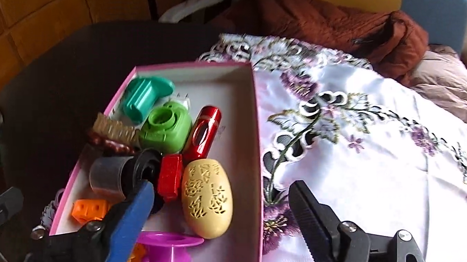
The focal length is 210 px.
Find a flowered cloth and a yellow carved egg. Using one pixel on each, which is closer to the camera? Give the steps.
Flowered cloth: at (377, 153), depth ≈ 21.4 cm
Yellow carved egg: at (207, 202), depth ≈ 15.7 cm
Comparison: 15.7 < 21.4
Answer: yellow carved egg
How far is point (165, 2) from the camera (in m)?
1.159
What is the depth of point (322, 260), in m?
0.065
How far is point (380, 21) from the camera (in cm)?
48.5
